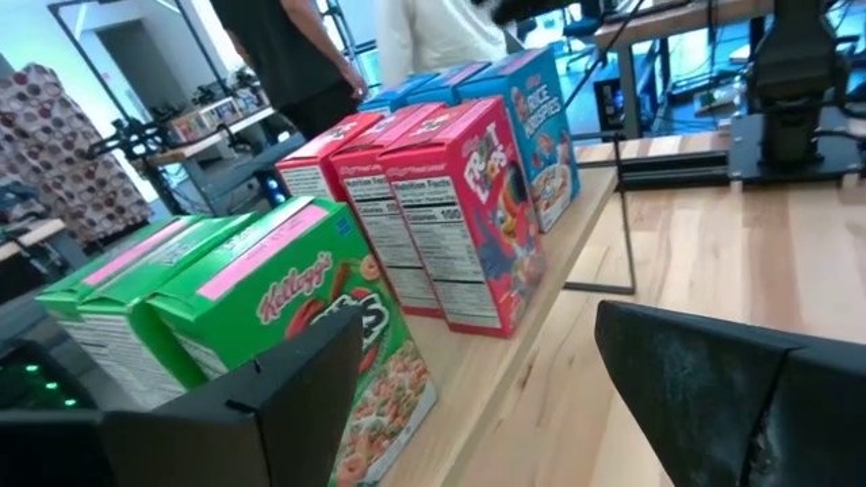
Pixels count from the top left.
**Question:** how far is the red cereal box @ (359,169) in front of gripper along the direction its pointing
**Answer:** 155 millimeters

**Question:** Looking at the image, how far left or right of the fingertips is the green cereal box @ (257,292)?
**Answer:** 75 millimeters to the left

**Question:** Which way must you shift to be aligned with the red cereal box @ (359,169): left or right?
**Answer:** Left

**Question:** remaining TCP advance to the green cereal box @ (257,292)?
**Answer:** 46 millimeters

